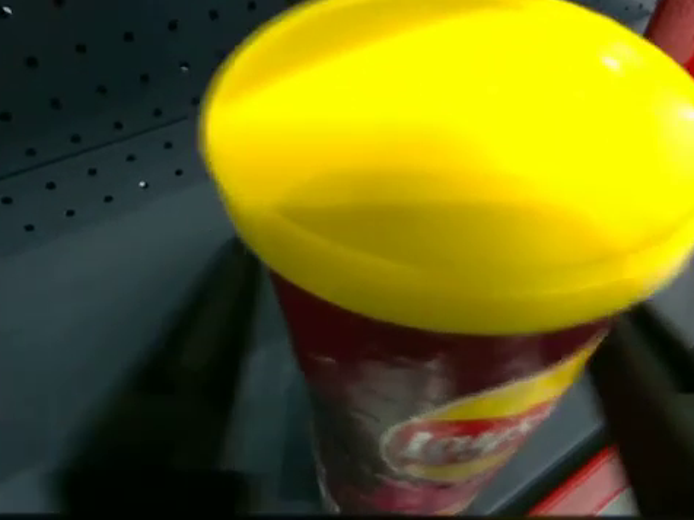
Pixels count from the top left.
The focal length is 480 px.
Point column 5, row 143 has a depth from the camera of 28 cm.
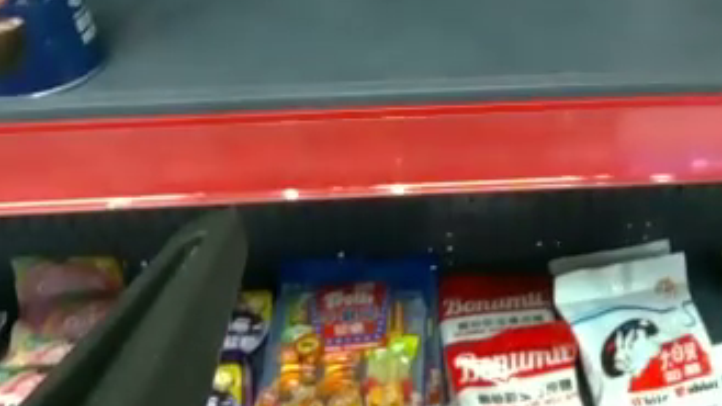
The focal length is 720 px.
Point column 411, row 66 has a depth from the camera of 35 cm.
